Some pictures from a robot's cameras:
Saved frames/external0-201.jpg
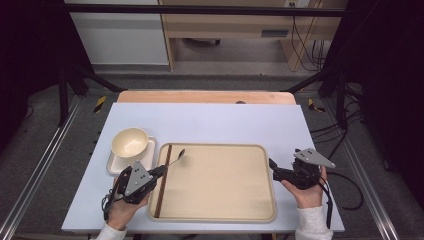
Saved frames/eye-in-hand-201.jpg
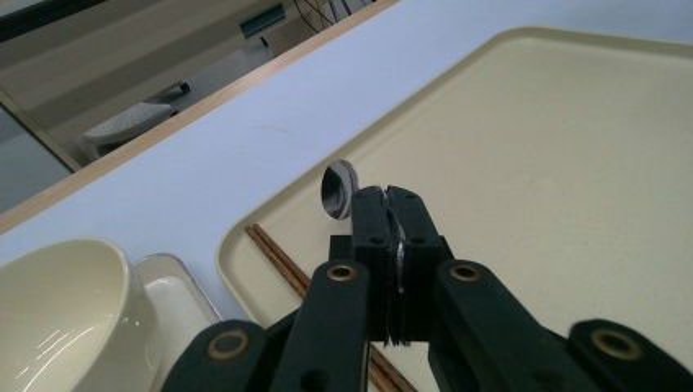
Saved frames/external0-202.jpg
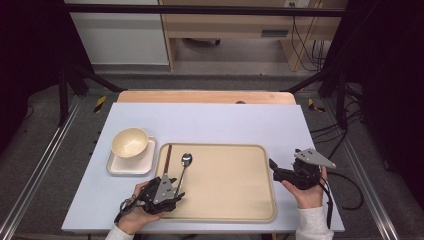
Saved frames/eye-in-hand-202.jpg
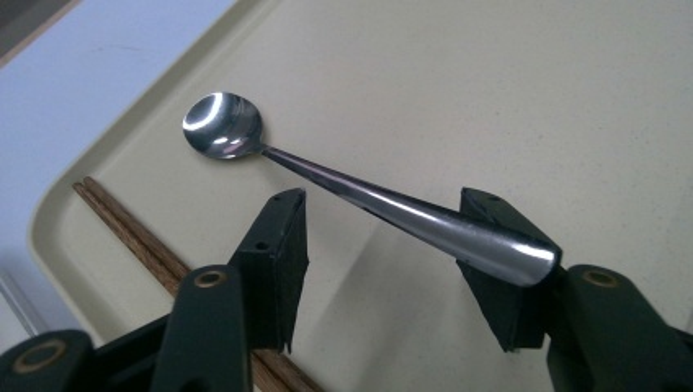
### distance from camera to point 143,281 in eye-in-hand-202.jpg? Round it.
Roughly 15 cm.

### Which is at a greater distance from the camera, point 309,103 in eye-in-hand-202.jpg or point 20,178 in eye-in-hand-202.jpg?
I'd go with point 20,178 in eye-in-hand-202.jpg.

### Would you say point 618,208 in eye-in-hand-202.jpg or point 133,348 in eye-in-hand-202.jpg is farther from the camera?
I'd go with point 618,208 in eye-in-hand-202.jpg.

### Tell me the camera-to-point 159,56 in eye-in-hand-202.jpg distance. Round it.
Estimated at 25 cm.

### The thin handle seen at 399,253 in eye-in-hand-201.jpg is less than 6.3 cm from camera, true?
No.

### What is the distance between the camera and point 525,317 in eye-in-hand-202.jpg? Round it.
About 7 cm from the camera.

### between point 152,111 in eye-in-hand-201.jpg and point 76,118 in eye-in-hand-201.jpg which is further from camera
It's point 152,111 in eye-in-hand-201.jpg.

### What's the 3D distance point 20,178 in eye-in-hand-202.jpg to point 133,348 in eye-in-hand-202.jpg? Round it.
Estimated: 23 cm.

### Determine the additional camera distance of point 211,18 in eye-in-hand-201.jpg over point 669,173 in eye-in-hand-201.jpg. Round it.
Just about 110 cm.

